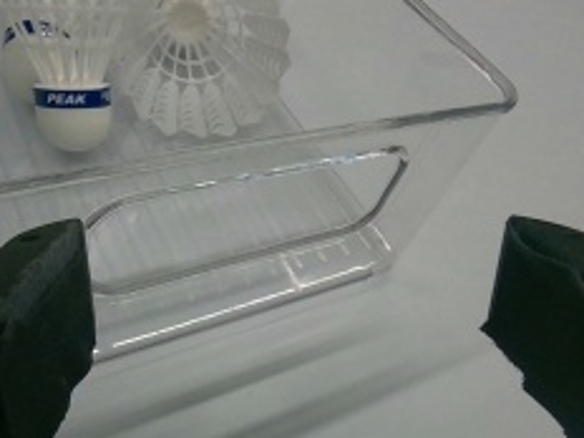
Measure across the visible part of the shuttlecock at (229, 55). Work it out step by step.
Physical size ~ 6.2 cm
Edge pixels: (129, 55), (285, 55)
Size in pixels = 285 - 129 = 156 px
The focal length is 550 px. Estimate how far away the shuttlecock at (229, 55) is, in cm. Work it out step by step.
Distance from the camera = focal length * physical size / size in pixels = 550 * 6.2 / 156 = 21.9 cm
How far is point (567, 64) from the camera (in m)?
0.354
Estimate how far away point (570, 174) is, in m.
0.274
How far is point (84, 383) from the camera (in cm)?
15.2
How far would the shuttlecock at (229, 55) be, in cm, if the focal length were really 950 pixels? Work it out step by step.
Distance from the camera = focal length * physical size / size in pixels = 950 * 6.2 / 156 = 37.8 cm
